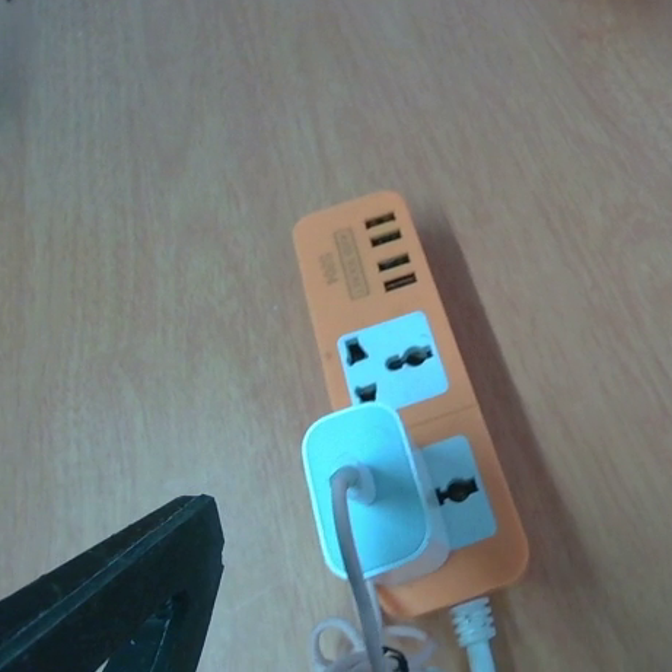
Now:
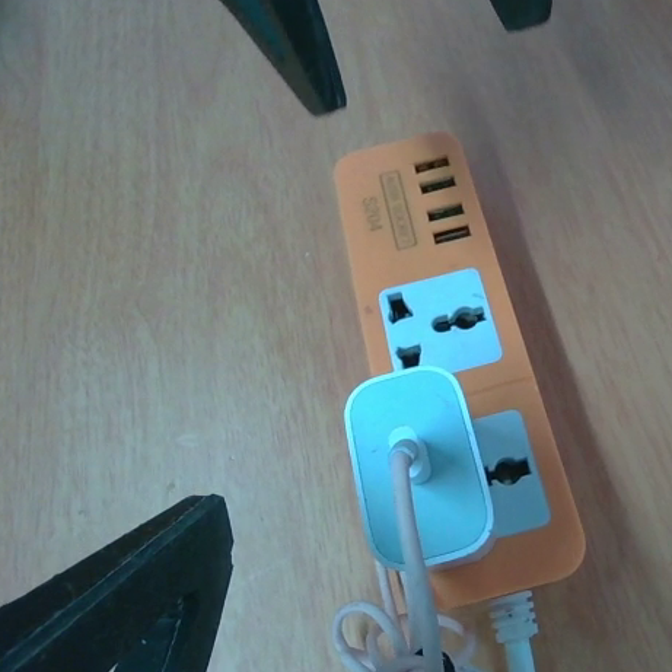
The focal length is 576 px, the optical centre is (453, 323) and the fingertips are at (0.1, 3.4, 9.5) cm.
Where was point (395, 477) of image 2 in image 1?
[336, 499]
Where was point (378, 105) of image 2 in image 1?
[333, 167]
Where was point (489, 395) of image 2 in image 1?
[438, 424]
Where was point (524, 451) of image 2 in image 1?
[471, 471]
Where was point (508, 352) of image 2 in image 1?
[453, 383]
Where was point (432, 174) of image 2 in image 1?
[381, 228]
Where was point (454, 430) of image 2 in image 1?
[395, 457]
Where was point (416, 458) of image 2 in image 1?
[356, 482]
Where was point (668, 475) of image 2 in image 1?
[609, 485]
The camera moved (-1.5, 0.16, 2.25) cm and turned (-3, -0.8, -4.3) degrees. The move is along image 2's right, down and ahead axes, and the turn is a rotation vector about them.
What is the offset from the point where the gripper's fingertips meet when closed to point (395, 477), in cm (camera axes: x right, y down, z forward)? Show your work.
In image 1: (336, 499)
Lens distortion: small
With the camera's turn undone = (336, 499) rotated by (3, 0.8, 4.3) degrees = (334, 457)
Parallax in x = 334 - 395 = -61 px
Pixels from centre = 334 - 453 = -119 px
Depth = (focal length · move right - pixels from centre · move ahead) / parallax = (576 · (-1.5) - (-119) · 2.25) / (-61) = (-864 - (-267.75)) / (-61) = -596.25 / (-61) = 9.8 cm
Right of the camera = (x - centre x) · depth / focal length = (395 - 453) · 9.8 / 576 = -1.0 cm
Down from the camera = (y - centre y) · depth / focal length = (477 - 323) · 9.8 / 576 = 2.6 cm
From the fingertips = (right, down, depth) - fingertips = (-1.0, 2.6, 9.8) - (0.1, 3.4, 9.5) = (-1.1, -0.8, 0.3) cm
Would the fingertips close on that exact spot? maybe
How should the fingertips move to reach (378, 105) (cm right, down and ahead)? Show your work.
In image 1: (333, 167)
Lens distortion: small
With the camera's turn undone = (333, 167) rotated by (3, 0.8, 4.3) degrees = (353, 126)
Parallax in x = 353 - 378 = -25 px
Pixels from centre = 353 - 453 = -100 px
Depth = (focal length · move right - pixels from centre · move ahead) / parallax = (576 · (-1.5) - (-100) · 2.25) / (-25) = (-864 - (-225)) / (-25) = -639 / (-25) = 25.6 cm
Right of the camera = (x - centre x) · depth / focal length = (378 - 453) · 25.6 / 576 = -3.3 cm
Down from the camera = (y - centre y) · depth / focal length = (105 - 323) · 25.6 / 576 = -9.7 cm
From the fingertips = (right, down, depth) - fingertips = (-3.3, -9.7, 25.6) - (0.1, 3.4, 9.5) = (-3.4, -13.1, 16.1) cm
Would the fingertips close on that exact spot? no
